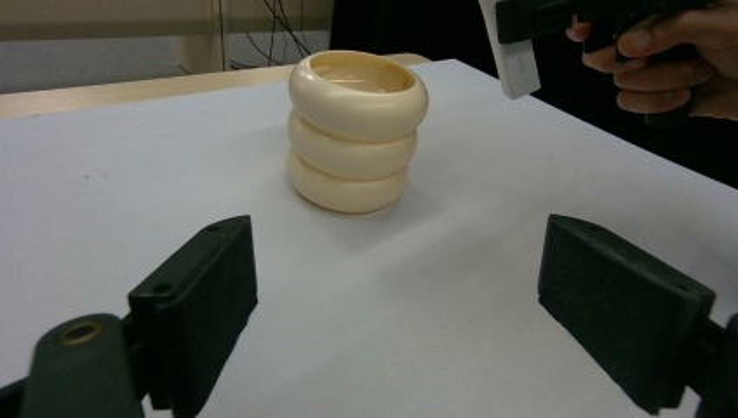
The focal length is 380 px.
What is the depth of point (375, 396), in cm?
19.9
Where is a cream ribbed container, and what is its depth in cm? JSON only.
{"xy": [357, 93], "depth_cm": 25.0}
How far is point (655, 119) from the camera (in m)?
0.257
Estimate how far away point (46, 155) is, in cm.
29.7
